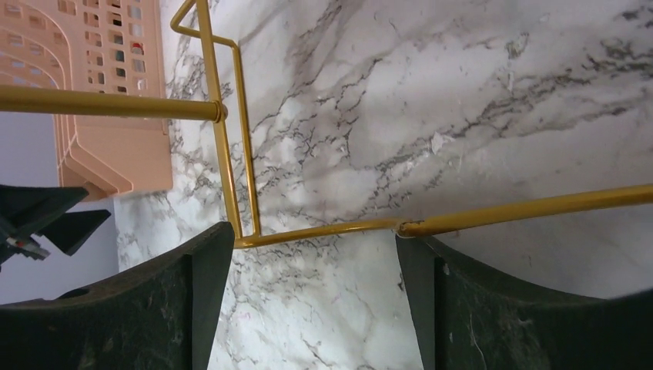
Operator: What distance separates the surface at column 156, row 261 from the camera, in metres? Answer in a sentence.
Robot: The distance between the lens and the surface at column 156, row 261 is 0.10 metres.
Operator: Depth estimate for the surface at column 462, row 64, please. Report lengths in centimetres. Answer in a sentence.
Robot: The range from the camera to the surface at column 462, row 64 is 13 centimetres.
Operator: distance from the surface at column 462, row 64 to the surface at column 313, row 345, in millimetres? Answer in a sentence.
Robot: A string stretched from the surface at column 462, row 64 to the surface at column 313, row 345 would measure 178 millimetres.
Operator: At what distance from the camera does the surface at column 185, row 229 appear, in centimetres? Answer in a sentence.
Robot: The surface at column 185, row 229 lies at roughly 37 centimetres from the camera.
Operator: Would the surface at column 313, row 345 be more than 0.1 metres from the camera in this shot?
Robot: Yes
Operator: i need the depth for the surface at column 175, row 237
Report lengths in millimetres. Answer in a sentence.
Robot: The estimated depth of the surface at column 175, row 237 from the camera is 392 millimetres.
